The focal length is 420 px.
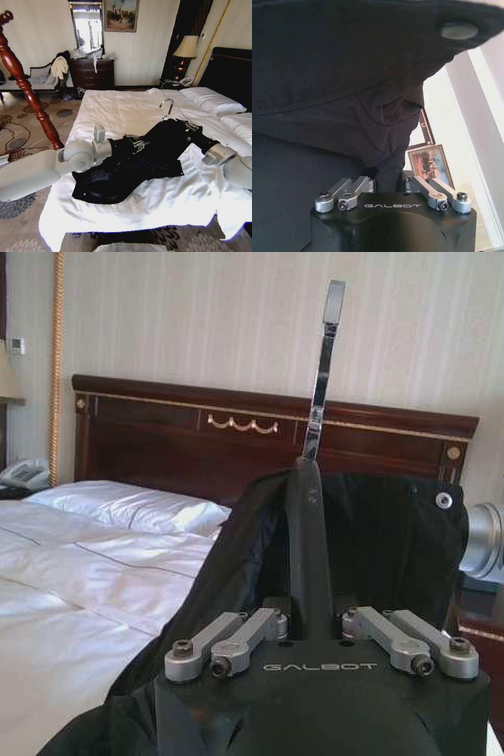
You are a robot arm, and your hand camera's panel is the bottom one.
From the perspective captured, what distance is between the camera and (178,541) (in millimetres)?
1314

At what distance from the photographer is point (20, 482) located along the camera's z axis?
217.9cm

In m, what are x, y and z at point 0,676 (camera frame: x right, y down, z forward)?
(-0.414, 0.284, 0.710)

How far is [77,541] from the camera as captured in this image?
4.074 feet

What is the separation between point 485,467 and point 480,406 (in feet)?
0.785

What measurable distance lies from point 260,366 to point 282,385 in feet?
0.465

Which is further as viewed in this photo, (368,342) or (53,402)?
(53,402)

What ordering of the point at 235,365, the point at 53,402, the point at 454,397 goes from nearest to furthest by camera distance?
the point at 454,397
the point at 235,365
the point at 53,402

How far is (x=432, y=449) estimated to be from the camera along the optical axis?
62.38 inches

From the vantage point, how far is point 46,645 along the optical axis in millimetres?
806

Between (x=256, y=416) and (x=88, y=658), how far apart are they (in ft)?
4.328

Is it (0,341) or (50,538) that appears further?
(0,341)

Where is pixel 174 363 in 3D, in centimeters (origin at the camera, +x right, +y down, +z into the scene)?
(-37.7, -68.3, 205.7)

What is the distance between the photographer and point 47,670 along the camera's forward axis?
0.737 m

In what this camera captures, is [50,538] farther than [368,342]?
No

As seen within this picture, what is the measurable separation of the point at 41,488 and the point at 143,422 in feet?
2.202

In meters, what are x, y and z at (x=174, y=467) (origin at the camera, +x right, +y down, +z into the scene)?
(-0.376, -0.179, 2.083)

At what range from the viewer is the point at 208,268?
75.78 inches

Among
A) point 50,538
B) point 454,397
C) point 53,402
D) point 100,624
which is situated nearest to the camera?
point 100,624

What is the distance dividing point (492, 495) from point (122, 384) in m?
1.772

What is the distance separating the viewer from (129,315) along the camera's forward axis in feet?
6.962

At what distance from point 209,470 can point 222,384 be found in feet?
1.344

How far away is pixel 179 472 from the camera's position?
2.077 meters
